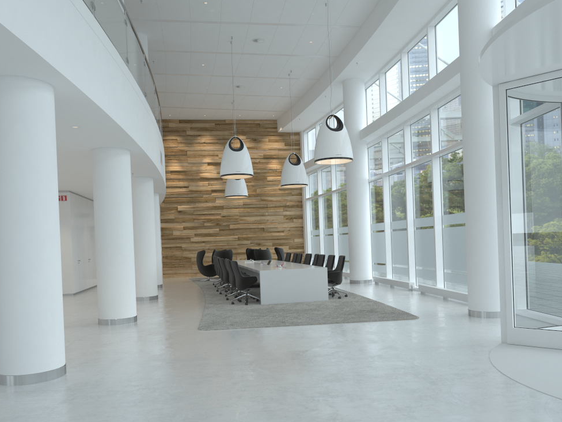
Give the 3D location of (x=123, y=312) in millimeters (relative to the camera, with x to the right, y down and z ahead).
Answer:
(-2768, 1777, 8904)

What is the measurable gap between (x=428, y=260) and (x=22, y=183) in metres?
9.51

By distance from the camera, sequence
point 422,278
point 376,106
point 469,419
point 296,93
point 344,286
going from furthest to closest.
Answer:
point 296,93
point 376,106
point 344,286
point 422,278
point 469,419

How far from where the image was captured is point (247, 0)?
11677 mm

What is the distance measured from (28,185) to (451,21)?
9206 millimetres

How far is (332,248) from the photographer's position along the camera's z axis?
19892 mm

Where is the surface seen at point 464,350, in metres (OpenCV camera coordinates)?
(2.13, 1.61, 5.81)

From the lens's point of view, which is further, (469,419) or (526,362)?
(526,362)

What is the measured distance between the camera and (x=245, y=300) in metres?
11.8

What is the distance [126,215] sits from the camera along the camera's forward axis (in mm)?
9121

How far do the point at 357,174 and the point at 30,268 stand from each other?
11.4m

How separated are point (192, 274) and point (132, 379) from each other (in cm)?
1675

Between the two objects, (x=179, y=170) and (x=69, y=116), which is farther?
(x=179, y=170)

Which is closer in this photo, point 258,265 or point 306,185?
point 258,265

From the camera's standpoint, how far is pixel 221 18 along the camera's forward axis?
12.5 m

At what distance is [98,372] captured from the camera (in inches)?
214

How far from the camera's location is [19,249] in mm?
5132

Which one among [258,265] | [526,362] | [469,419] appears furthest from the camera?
[258,265]

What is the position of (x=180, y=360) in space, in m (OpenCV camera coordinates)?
(-1.17, 1.74, 5.86)

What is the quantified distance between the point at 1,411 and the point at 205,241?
17.7m

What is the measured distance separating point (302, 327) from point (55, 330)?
12.3 feet

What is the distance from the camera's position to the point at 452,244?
11.0 meters

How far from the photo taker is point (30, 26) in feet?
15.0
